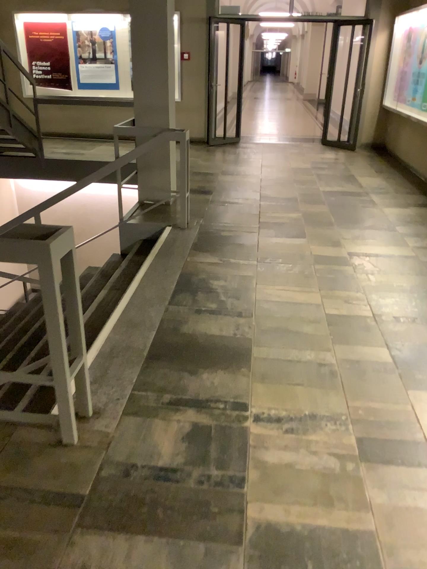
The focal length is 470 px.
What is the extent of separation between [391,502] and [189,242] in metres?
2.83

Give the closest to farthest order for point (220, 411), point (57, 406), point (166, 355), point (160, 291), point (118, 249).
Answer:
point (57, 406) < point (220, 411) < point (166, 355) < point (160, 291) < point (118, 249)

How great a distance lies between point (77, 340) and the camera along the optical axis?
2.01 metres

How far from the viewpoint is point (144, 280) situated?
3453 millimetres

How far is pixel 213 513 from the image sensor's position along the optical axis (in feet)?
5.50

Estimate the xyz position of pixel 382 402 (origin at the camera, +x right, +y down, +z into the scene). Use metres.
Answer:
(0.82, 0.60, 2.26)

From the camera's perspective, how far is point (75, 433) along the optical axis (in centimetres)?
202

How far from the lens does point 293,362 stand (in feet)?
8.36

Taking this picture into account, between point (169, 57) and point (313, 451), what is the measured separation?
13.4 ft

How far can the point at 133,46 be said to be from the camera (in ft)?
15.8

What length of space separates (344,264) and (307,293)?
2.20 ft

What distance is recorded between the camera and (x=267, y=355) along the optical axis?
2602 mm

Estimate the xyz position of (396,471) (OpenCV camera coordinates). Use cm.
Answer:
(73, 77, 187)

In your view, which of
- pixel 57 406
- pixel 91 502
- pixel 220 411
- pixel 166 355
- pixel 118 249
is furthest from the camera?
pixel 118 249

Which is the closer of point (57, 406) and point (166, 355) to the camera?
point (57, 406)

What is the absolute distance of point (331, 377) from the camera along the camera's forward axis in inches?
95.7

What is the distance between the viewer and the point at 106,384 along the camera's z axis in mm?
2334

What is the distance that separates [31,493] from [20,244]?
917 mm

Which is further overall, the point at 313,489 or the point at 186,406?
the point at 186,406

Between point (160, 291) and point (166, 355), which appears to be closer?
point (166, 355)

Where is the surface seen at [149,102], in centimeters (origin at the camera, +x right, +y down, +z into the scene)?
(-67, -184, 491)

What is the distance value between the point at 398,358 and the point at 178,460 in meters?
1.40

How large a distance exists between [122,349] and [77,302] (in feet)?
2.62
